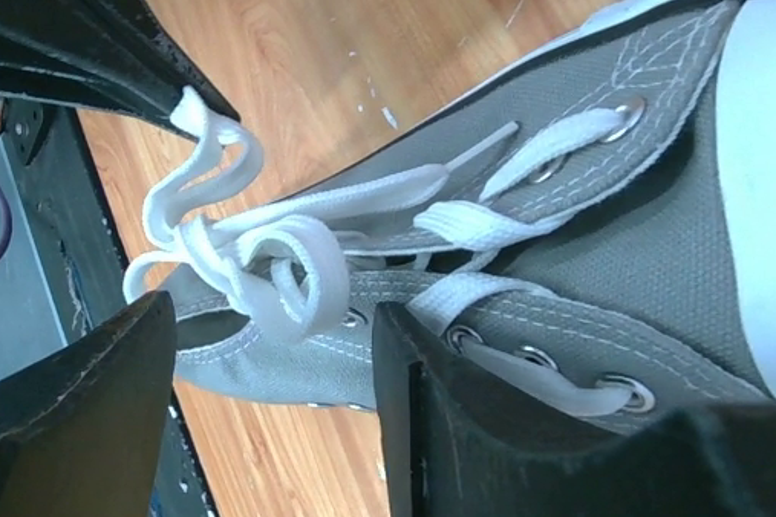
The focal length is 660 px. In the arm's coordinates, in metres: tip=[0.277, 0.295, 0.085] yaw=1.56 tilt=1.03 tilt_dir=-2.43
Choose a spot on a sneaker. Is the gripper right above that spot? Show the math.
Sneaker: pixel (658, 224)
Going straight down, the gripper lands at: (271, 308)
Offset right in the picture ≈ 0.072 m
Offset up in the picture ≈ 0.026 m
Picture right, in the arm's axes = (cos(yaw), sin(yaw)) = (cos(1.56), sin(1.56)) = (0.011, 1.000)
Picture up, in the arm's axes = (-sin(yaw), cos(yaw)) = (-1.000, 0.011)
Move = offset right × picture right + offset up × picture up = 0.072 × (0.011, 1.000) + 0.026 × (-1.000, 0.011) = (-0.025, 0.072) m
Goal = tip + move = (0.277, 0.295) + (-0.025, 0.072) = (0.252, 0.367) m
Length of the move = √((-0.025)² + 0.072²) = 0.076 m
Lined up (within 0.02 m)? 0.076 ≥ 0.02, so no
